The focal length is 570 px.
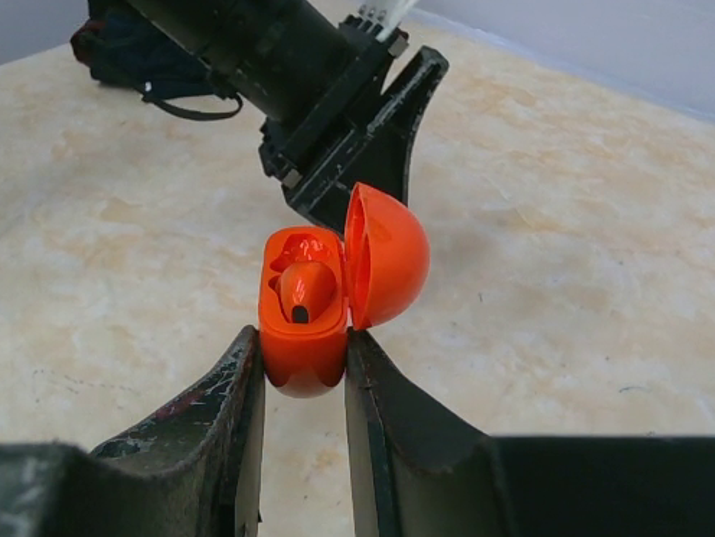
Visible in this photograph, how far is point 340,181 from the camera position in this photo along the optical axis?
273mm

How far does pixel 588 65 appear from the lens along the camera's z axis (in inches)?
24.02

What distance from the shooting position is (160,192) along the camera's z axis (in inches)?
17.61

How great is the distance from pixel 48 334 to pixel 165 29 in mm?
205

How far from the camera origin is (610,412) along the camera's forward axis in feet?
1.052

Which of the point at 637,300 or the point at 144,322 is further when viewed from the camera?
the point at 637,300

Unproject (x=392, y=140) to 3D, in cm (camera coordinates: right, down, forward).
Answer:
(1.7, -6.2, 27.4)

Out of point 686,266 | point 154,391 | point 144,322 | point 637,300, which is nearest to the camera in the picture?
point 154,391

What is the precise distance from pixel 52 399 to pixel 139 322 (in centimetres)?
6.7

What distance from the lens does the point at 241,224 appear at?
1.387ft

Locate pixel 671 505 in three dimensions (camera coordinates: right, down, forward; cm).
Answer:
(1.8, 1.3, 3.3)

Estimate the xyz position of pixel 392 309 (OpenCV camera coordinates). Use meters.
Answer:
(0.008, 0.009, 0.123)

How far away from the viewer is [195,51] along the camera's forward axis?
258 millimetres

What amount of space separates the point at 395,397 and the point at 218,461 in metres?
0.035

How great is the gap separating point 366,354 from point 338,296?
0.050ft

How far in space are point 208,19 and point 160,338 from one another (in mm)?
192

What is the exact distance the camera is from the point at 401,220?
130 mm

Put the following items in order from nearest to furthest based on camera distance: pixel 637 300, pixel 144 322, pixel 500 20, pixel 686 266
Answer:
pixel 144 322
pixel 637 300
pixel 686 266
pixel 500 20

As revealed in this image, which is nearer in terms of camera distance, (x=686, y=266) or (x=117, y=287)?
(x=117, y=287)

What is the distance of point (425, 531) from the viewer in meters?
0.053

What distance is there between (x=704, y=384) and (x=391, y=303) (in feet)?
0.966

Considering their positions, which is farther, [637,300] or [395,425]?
[637,300]

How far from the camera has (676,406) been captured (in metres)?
0.325
